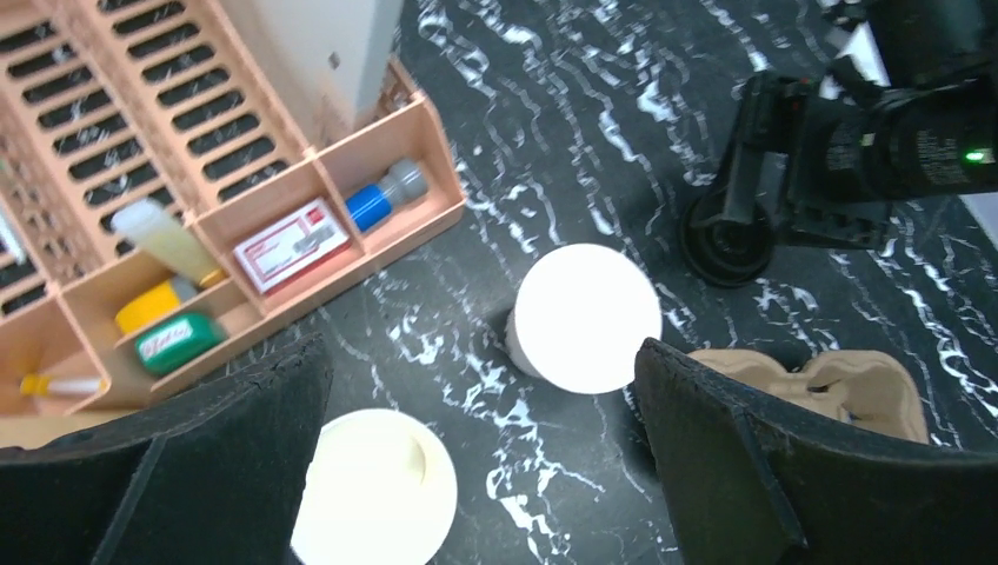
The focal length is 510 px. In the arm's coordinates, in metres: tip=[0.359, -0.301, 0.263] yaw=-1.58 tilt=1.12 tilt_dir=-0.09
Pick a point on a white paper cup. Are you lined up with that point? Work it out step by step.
White paper cup: pixel (587, 312)
Where the gripper would land if it went straight down: (432, 384)
Offset right in the picture ~ 0.081 m
Offset up in the picture ~ 0.037 m
Picture right, in the arm's axes = (cos(yaw), sin(yaw)) = (cos(-1.58), sin(-1.58)) = (-0.009, -1.000)
Picture up, in the arm's axes = (-sin(yaw), cos(yaw)) = (1.000, -0.009)
Move = offset right * picture right + offset up * picture up = 0.081 * (-0.009, -1.000) + 0.037 * (1.000, -0.009) = (0.036, -0.081) m
New position = tip + move = (0.359, -0.301) + (0.036, -0.081) = (0.395, -0.382) m
Length of the move = sqrt(0.036**2 + (-0.081)**2) = 0.089 m
Lined up (within 0.02 m)? 0.089 >= 0.02, so no
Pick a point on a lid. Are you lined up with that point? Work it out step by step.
Lid: pixel (379, 497)
Where the gripper would land if it went straight down: (432, 384)
Offset right in the picture ~ -0.031 m
Offset up in the picture ~ -0.062 m
Picture right, in the arm's axes = (cos(yaw), sin(yaw)) = (cos(-1.58), sin(-1.58)) = (-0.009, -1.000)
Picture up, in the arm's axes = (-sin(yaw), cos(yaw)) = (1.000, -0.009)
Move = offset right * picture right + offset up * picture up = -0.031 * (-0.009, -1.000) + (-0.062) * (1.000, -0.009) = (-0.062, 0.032) m
New position = tip + move = (0.359, -0.301) + (-0.062, 0.032) = (0.297, -0.269) m
Length of the move = sqrt((-0.062)**2 + 0.032**2) = 0.070 m
Lined up (within 0.02 m)? 0.070 >= 0.02, so no
